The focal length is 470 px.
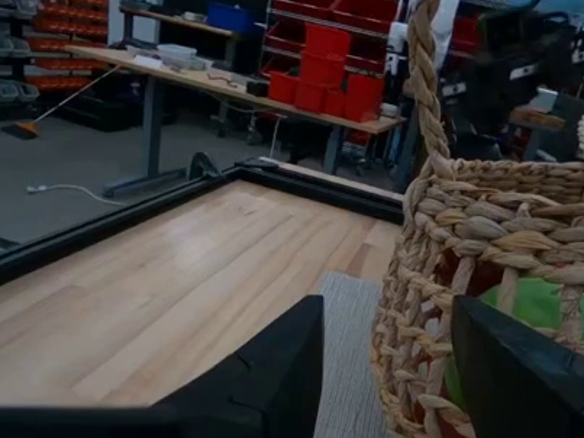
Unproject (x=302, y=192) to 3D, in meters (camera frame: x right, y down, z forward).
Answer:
(0.020, -0.045, 0.804)

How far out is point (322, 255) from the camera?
0.589 metres

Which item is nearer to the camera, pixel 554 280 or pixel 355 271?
pixel 554 280

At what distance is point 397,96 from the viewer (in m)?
2.636

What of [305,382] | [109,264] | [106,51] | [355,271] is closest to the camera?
[305,382]

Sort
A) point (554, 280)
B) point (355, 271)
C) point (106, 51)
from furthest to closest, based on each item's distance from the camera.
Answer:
1. point (106, 51)
2. point (355, 271)
3. point (554, 280)

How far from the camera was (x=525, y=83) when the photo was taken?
0.517 meters

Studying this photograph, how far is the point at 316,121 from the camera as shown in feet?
7.512

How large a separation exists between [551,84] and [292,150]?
2.562 meters

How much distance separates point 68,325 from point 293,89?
2.095 meters

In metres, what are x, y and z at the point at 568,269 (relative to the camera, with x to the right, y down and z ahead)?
(0.098, 0.018, 0.155)

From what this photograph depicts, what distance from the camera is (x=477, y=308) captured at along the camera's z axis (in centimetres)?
9.3

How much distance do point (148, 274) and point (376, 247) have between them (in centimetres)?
30.3

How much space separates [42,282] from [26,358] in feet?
0.360

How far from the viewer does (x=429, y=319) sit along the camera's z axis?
20.9cm

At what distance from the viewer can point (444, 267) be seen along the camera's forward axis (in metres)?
0.208

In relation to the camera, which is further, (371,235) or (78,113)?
(78,113)

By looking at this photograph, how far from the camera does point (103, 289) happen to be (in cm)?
44.9

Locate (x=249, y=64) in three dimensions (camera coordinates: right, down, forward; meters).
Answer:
(-0.358, -1.379, 4.336)

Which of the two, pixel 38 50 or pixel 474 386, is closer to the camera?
pixel 474 386

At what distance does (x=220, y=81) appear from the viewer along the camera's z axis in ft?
8.518

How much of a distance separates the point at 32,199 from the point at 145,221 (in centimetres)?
244.9

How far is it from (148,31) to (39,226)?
9.118 feet
